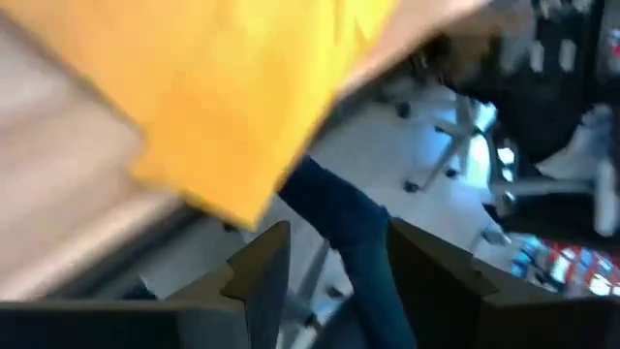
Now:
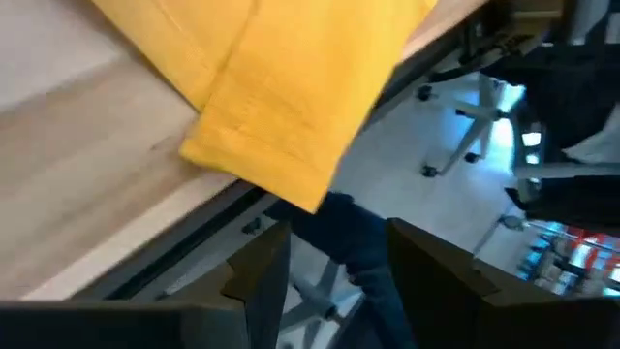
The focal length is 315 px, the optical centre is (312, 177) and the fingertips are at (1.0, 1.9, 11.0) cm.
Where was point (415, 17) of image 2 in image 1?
[353, 48]
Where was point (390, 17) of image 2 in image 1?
[330, 52]
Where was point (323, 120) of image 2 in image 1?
[265, 144]
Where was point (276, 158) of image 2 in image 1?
[222, 176]
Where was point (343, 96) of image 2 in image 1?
[286, 121]
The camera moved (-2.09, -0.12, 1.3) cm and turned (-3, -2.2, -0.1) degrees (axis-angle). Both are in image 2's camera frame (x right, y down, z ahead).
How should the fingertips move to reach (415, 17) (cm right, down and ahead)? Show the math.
In image 1: (353, 48)
Lens distortion: small
Corrected for the turn = (353, 48) rotated by (3, 2.2, 0.1) degrees = (367, 28)
Parallax in x = 367 - 415 = -48 px
Pixels from centre = 367 - 312 = 55 px
Depth = (focal length * move right - pixels from centre * move ahead) / parallax = (315 * (-2.09) - 55 * 1.3) / (-48) = (-658.35 - 71.5) / (-48) = -729.85 / (-48) = 15.2 cm
Right of the camera = (x - centre x) * depth / focal length = (415 - 312) * 15.2 / 315 = 5.0 cm
Down from the camera = (y - centre y) * depth / focal length = (17 - 177) * 15.2 / 315 = -7.7 cm
Offset = (right, down, depth) - fingertips = (5.0, -7.7, 15.2) - (1.0, 1.9, 11.0) = (4.0, -9.6, 4.2) cm
Between the fingers? no
